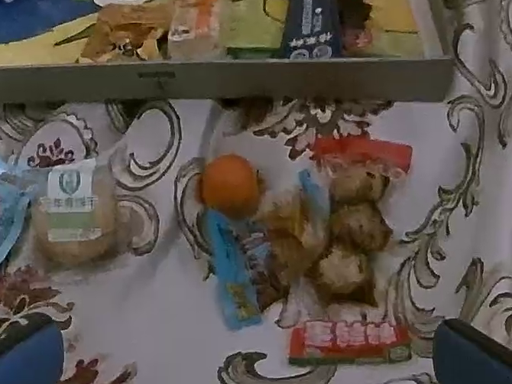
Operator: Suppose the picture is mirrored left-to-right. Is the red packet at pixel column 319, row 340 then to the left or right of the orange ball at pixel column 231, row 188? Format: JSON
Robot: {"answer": "left"}
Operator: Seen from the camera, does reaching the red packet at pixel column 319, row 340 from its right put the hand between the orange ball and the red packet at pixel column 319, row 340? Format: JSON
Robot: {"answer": "no"}
